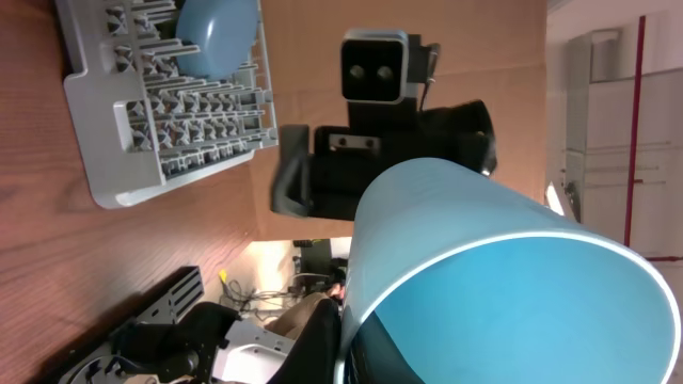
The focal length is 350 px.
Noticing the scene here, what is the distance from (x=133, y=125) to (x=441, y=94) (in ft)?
2.218

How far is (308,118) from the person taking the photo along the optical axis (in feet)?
3.001

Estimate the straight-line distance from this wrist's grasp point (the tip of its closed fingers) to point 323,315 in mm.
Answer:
17

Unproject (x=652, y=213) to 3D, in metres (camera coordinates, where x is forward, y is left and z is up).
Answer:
(2.884, -2.595, -0.180)

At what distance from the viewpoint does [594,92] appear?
9.269 feet

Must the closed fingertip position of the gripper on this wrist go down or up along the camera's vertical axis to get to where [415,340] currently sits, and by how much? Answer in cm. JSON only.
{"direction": "down", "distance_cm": 2.3}

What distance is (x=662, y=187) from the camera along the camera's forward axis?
283.0cm

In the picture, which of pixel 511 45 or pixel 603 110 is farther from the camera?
pixel 603 110

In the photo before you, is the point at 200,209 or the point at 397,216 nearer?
the point at 397,216

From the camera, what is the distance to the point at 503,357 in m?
0.117

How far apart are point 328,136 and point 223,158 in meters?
0.579

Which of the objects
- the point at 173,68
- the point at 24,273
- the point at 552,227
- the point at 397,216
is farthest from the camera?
the point at 173,68

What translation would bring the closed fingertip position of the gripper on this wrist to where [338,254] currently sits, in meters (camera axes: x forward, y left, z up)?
(3.619, 0.055, -0.628)

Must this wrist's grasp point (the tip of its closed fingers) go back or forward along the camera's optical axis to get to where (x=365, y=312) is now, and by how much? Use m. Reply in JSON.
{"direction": "back", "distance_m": 0.019}

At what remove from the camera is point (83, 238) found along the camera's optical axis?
435 millimetres

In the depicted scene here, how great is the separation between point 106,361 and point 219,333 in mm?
141

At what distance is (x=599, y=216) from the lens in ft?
9.851

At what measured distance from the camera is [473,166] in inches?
8.05

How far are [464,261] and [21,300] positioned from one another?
0.452m

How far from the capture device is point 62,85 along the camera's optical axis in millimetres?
415

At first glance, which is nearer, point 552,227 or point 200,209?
point 552,227

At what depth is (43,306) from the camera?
38.1cm

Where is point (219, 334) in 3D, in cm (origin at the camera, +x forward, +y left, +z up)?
(43.6, 15.8, -17.9)

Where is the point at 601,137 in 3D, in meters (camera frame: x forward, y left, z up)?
(2.876, -2.156, 0.465)

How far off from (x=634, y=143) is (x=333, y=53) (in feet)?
10.118

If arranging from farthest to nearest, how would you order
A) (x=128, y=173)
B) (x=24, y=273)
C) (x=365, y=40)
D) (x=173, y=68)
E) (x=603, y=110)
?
(x=603, y=110) → (x=173, y=68) → (x=128, y=173) → (x=24, y=273) → (x=365, y=40)

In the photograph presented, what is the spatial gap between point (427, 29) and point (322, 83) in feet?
0.937
